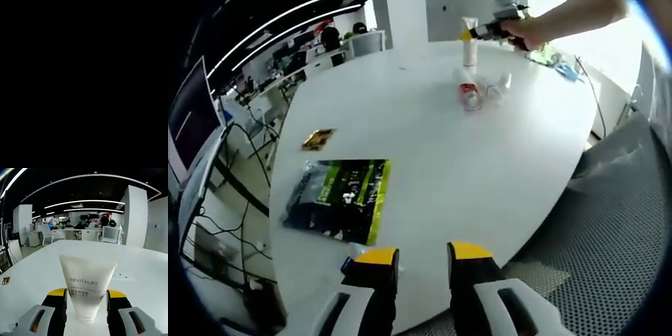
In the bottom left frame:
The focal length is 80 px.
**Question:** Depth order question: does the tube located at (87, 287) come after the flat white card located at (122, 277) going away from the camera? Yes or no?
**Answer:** No

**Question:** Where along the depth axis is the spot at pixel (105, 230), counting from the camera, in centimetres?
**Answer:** 167.5 cm, roughly.

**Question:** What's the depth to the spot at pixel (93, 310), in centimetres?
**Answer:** The camera is 9.3 cm from the spot at pixel (93, 310).

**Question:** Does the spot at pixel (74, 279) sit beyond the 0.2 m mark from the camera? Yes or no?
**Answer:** No

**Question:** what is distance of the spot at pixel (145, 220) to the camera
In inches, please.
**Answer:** Roughly 69.3 in.

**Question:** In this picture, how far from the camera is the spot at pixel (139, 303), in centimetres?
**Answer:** The camera is 16.2 cm from the spot at pixel (139, 303).

